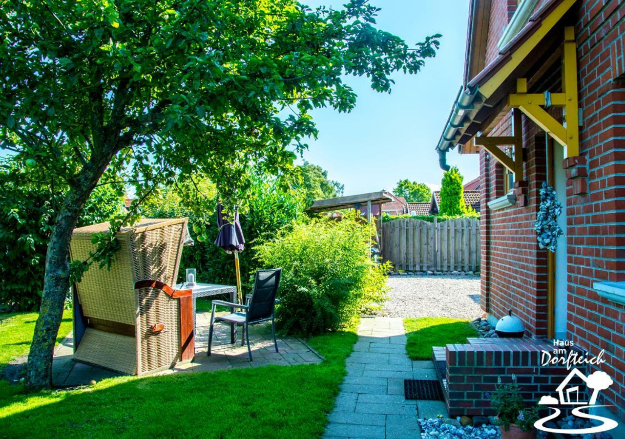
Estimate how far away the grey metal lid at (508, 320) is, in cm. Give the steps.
Edges: (495, 326), (524, 326)
Real span ~ 27.2 cm
Span in pixels = 524 - 495 = 29 px
Focal length ~ 450 px
Distance from the camera = focal length * real span / span in pixels = 450 * 27.2 / 29 = 422.1 cm
